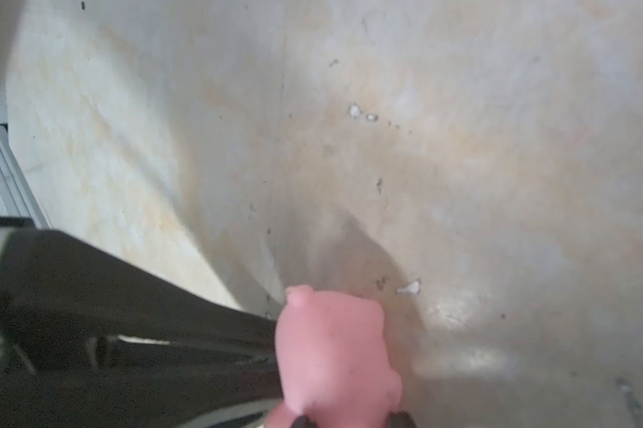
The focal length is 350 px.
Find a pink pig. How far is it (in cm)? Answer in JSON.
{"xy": [341, 385], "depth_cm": 8.4}
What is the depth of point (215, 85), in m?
0.139
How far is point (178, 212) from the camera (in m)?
0.170
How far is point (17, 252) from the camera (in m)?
0.072
